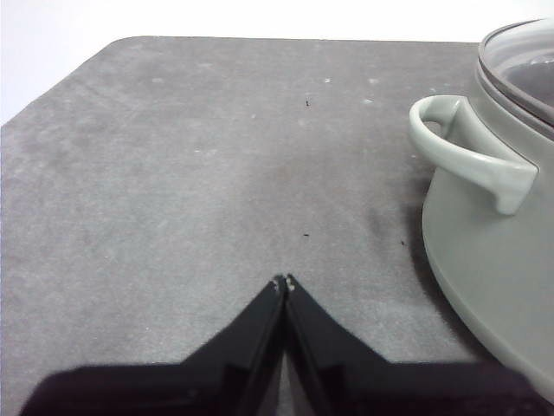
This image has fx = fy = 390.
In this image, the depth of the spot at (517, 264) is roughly 17 centimetres.
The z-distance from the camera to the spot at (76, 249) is 29 centimetres.
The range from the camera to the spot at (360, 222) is 31 centimetres.
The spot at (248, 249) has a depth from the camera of 29 centimetres.
